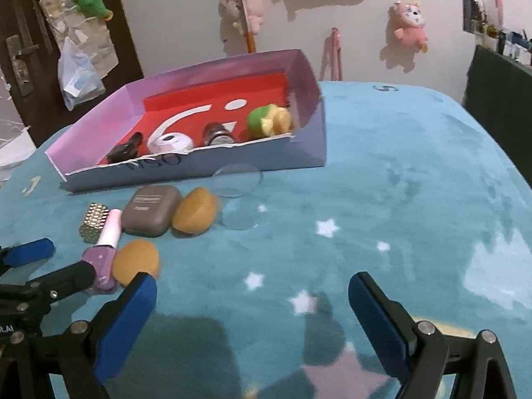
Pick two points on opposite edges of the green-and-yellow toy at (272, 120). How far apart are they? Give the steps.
Physical size ≈ 4.6 cm
Edges: (246, 126), (290, 116)
Size in pixels = sqrt((290 - 246)^2 + (126 - 116)^2) = 45 px
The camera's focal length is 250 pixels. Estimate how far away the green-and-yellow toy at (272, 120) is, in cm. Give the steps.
Depth = focal length * physical size / size in pixels = 250 * 4.6 / 45 = 25.6 cm
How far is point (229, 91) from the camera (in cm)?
37.6
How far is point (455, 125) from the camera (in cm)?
24.2
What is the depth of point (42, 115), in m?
0.677
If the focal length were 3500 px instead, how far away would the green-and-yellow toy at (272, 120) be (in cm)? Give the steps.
Depth = focal length * physical size / size in pixels = 3500 * 4.6 / 45 = 357.8 cm
